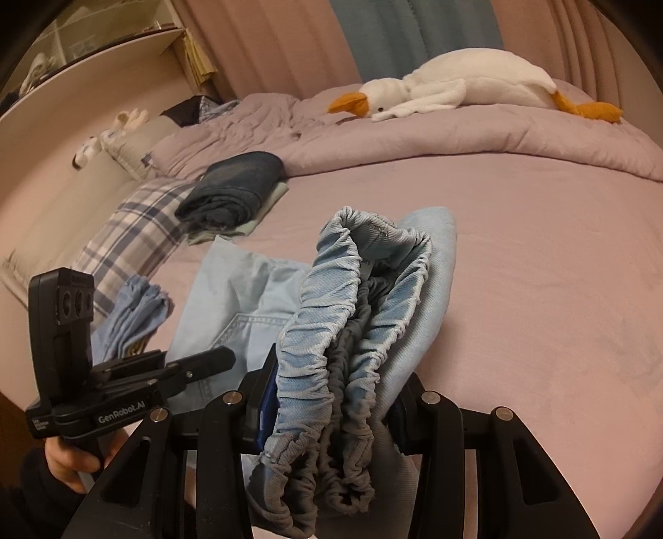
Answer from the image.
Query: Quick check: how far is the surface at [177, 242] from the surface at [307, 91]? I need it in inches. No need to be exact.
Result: Straight line: 43in.
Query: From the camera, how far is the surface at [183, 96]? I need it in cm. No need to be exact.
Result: It's 106cm away.
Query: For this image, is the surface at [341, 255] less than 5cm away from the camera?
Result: No
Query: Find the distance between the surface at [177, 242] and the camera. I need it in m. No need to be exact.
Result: That's 0.62m.
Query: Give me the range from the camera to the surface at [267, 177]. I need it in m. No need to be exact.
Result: About 0.52m from the camera.
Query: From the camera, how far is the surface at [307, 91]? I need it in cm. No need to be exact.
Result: Around 109cm.
